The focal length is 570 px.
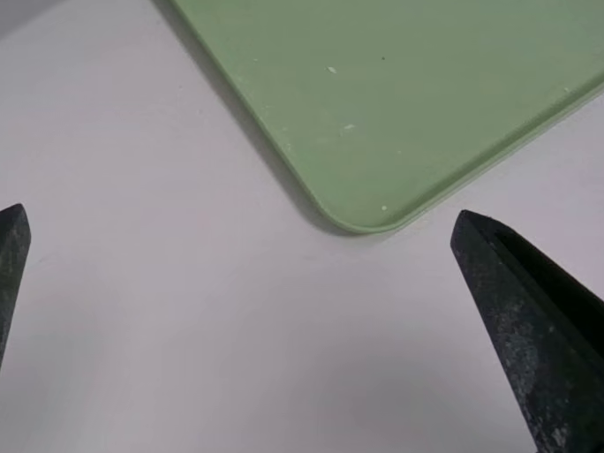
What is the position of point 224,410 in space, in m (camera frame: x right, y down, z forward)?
(-0.042, 0.100, 0.303)

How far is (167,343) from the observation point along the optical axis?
304 mm

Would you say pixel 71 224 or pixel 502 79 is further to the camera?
pixel 502 79

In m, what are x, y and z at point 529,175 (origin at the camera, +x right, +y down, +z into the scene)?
(0.129, -0.029, 0.360)

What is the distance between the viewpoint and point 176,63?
13.22 inches

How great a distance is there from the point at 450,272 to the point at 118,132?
0.206 meters

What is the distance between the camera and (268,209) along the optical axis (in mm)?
329

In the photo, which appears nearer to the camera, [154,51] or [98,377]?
[98,377]

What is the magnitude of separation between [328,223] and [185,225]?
82 millimetres

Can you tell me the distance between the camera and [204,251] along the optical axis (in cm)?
31.8

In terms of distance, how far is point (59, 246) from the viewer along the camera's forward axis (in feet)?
0.994

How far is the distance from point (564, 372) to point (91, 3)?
1.094 ft

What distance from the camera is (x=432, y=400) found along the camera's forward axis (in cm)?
32.5

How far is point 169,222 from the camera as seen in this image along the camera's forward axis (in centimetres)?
31.7

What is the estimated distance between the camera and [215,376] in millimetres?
306

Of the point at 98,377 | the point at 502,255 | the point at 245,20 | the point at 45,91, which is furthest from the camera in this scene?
the point at 245,20

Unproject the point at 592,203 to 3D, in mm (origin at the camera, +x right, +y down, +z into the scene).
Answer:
(165, -13, 364)

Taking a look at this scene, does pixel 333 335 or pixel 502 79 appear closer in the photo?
pixel 333 335

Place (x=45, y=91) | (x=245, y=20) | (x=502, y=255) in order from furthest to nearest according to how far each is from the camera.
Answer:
(x=245, y=20), (x=45, y=91), (x=502, y=255)

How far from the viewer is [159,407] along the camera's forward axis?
11.70 inches

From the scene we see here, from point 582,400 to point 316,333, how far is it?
23.7 centimetres

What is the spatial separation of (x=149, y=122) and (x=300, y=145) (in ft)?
0.292

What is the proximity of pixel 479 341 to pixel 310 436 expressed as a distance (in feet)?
0.354
